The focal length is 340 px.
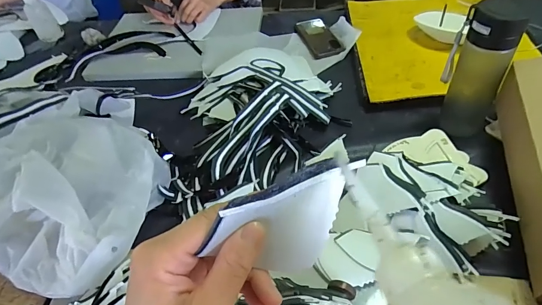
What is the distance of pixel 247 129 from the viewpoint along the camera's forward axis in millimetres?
600

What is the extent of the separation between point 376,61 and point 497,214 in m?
0.409

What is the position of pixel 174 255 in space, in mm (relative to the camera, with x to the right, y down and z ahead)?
(-52, 55, 185)

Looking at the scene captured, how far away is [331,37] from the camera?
827 mm

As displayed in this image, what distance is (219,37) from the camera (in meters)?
0.852

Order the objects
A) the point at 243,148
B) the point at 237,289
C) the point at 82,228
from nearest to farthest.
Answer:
the point at 237,289
the point at 82,228
the point at 243,148

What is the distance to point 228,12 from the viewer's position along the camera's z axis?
938 mm

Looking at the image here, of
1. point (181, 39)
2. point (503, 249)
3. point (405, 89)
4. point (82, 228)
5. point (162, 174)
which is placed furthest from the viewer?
point (181, 39)

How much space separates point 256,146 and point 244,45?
35.0cm

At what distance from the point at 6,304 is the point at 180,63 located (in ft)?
1.826

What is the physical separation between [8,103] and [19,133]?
0.173 metres

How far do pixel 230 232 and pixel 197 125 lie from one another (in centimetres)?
51.1

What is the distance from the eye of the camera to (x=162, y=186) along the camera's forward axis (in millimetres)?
525

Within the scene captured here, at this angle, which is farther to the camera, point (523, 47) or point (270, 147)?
point (523, 47)

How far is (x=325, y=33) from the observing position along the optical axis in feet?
2.767

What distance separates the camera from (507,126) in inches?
20.07

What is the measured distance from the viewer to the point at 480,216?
418 mm

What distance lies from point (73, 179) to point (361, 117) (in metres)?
0.482

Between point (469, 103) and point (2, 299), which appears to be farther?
point (469, 103)

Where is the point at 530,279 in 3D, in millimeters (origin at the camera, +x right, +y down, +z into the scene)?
(302, 148, 399)

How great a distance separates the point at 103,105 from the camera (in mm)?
624

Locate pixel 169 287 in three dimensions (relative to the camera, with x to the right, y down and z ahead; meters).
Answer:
(-0.054, 0.071, 0.180)

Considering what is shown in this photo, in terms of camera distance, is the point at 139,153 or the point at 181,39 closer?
the point at 139,153
